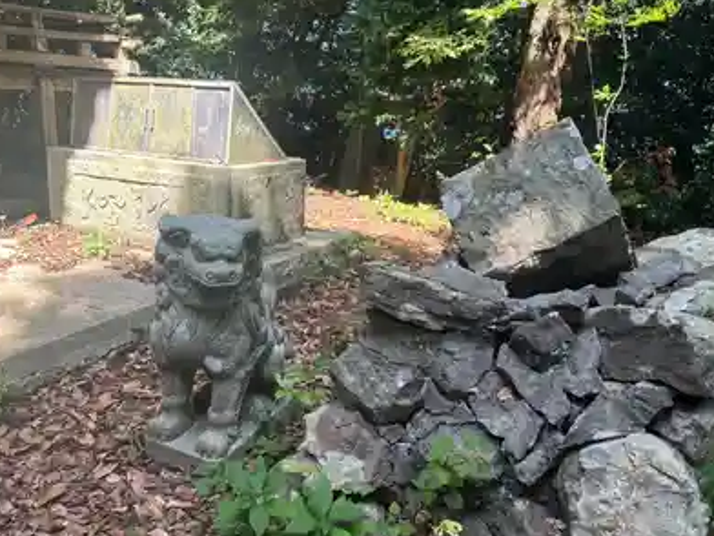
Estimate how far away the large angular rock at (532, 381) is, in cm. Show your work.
Edges: (501, 344), (567, 417)
Actual size ≈ 38.0 cm
Apparent size = √((567 - 501)² + (417 - 344)²) = 98 px
Focal length ≈ 690 px
Distance = focal length × actual size / apparent size = 690 × 38.0 / 98 = 267.6 cm
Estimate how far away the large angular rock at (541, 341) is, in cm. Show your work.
Edges: (518, 321), (556, 363)
Actual size ≈ 22.5 cm
Apparent size = √((556 - 518)² + (363 - 321)²) = 57 px
Distance = focal length × actual size / apparent size = 690 × 22.5 / 57 = 272.4 cm
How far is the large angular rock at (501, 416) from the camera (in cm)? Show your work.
Edges: (475, 387), (533, 446)
Actual size ≈ 31.5 cm
Apparent size = √((533 - 475)² + (446 - 387)²) = 83 px
Distance = focal length × actual size / apparent size = 690 × 31.5 / 83 = 261.9 cm
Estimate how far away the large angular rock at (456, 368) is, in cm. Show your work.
Edges: (427, 365), (492, 365)
Actual size ≈ 26.4 cm
Apparent size = 492 - 427 = 65 px
Distance = focal length × actual size / apparent size = 690 × 26.4 / 65 = 280.2 cm
